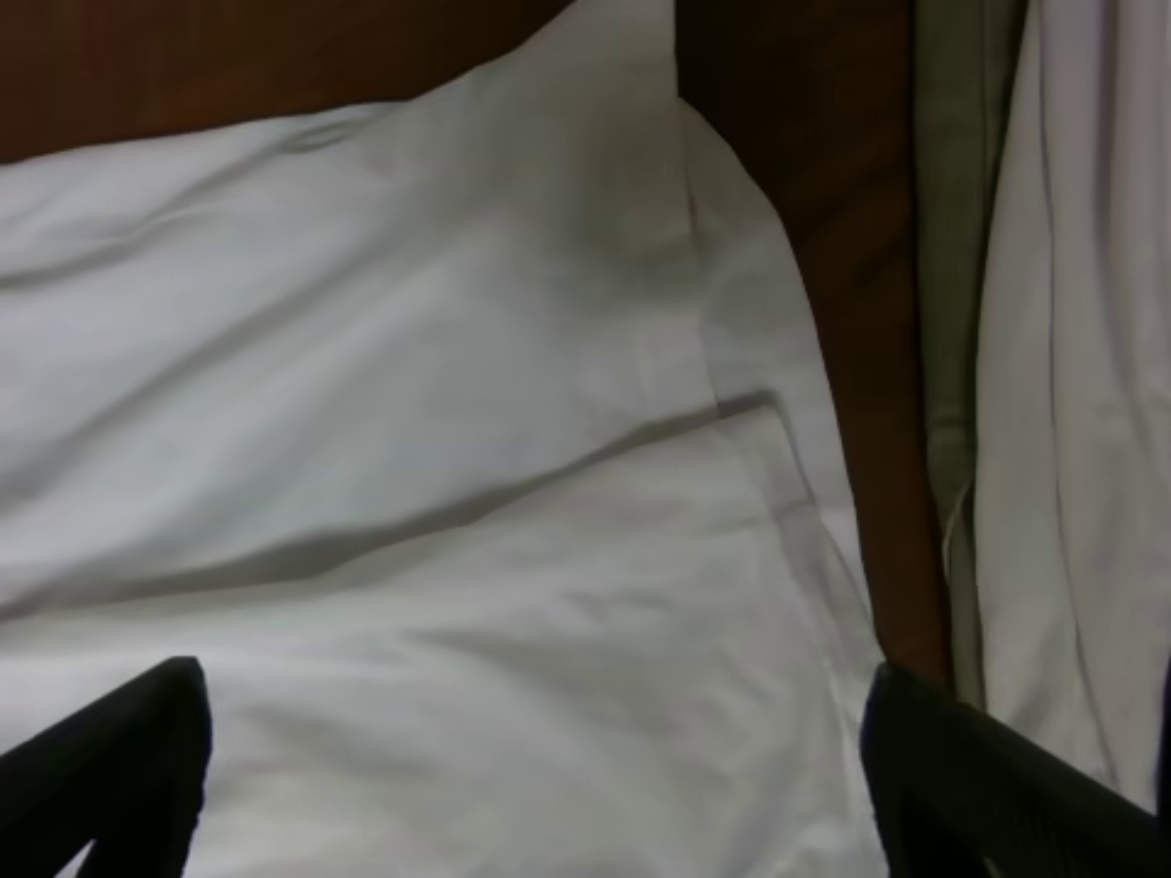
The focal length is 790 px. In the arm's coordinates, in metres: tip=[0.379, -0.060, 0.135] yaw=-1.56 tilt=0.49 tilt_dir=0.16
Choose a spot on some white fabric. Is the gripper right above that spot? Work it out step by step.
White fabric: at (1140, 86)
Spot straight below the gripper: (573, 578)
Gap right in the picture: about 0.147 m
Gap up in the picture: about 0.131 m
Picture right, in the arm's axes = (cos(yaw), sin(yaw)) = (cos(-1.56), sin(-1.56)) = (0.011, -1.000)
Picture up, in the arm's axes = (-sin(yaw), cos(yaw)) = (1.000, 0.011)
Move = gap right * picture right + gap up * picture up = 0.147 * (0.011, -1.000) + 0.131 * (1.000, 0.011) = (0.133, -0.146) m
New position = tip + move = (0.379, -0.060) + (0.133, -0.146) = (0.512, -0.206) m
Distance to move = sqrt(0.133^2 + (-0.146)^2) = 0.197 m
Lined up (within 0.02 m)? 0.197 >= 0.02, so no
